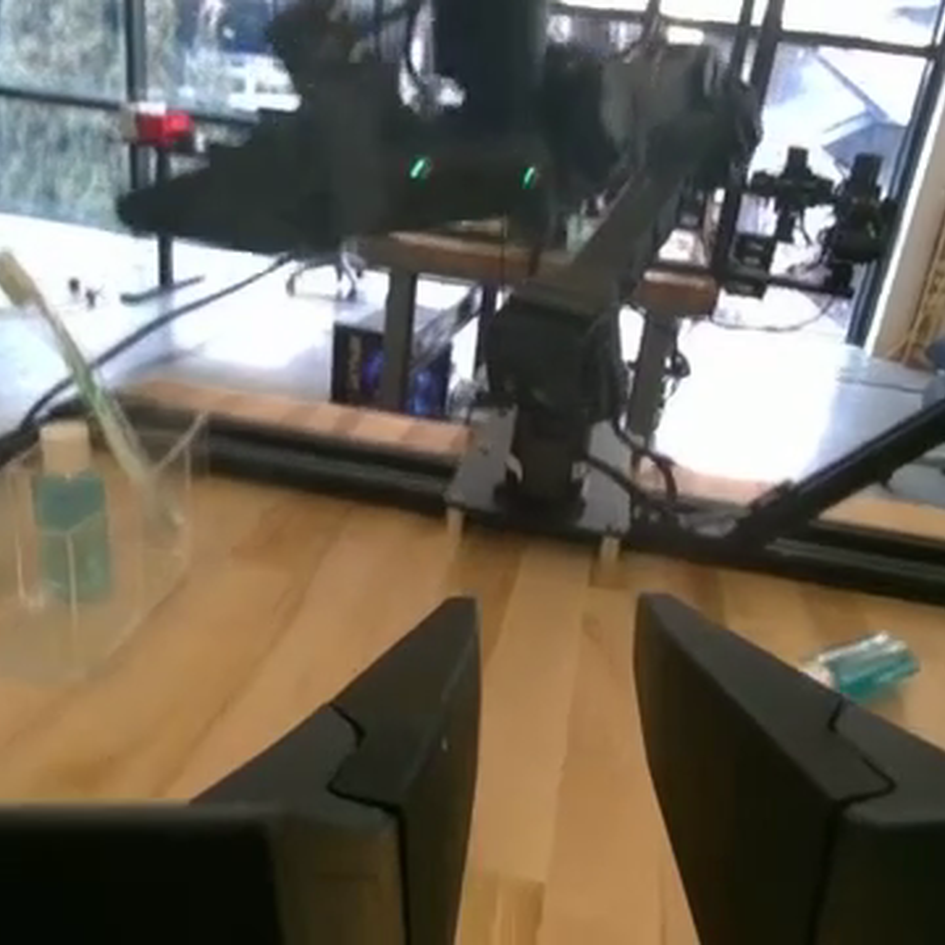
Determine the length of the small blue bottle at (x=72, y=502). Somewhere around 9.5 centimeters.
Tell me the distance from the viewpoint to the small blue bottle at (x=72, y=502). It's 42.1 centimeters away.
